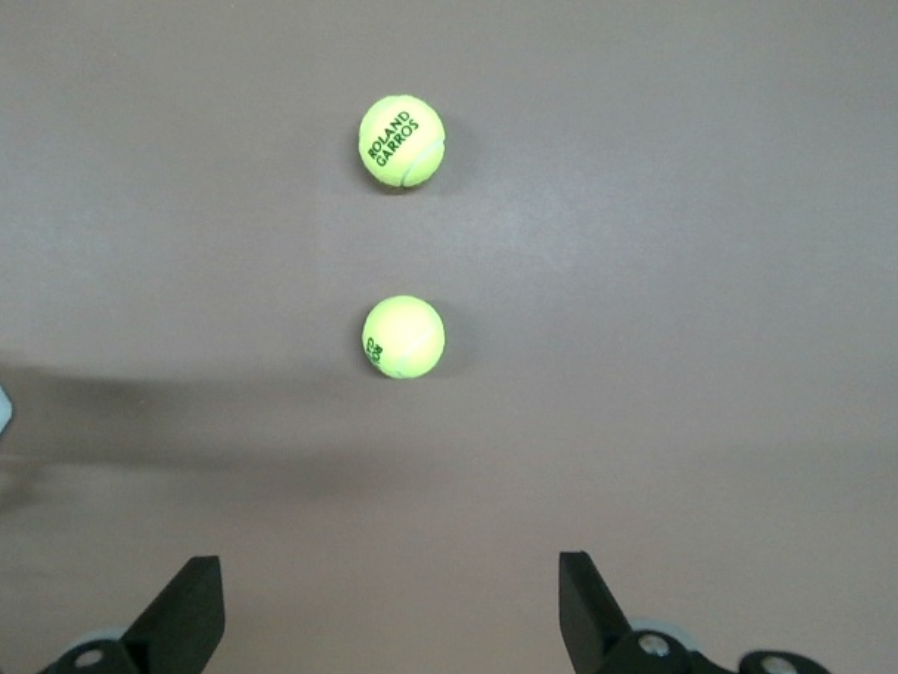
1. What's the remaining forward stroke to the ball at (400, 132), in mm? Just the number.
286
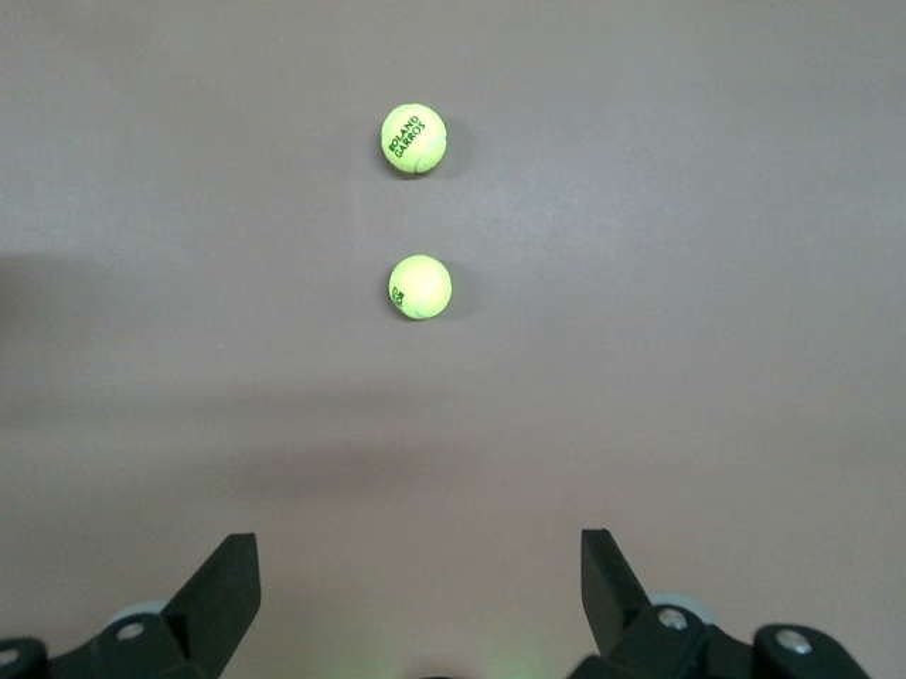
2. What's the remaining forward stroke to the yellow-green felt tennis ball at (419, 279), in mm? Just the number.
414
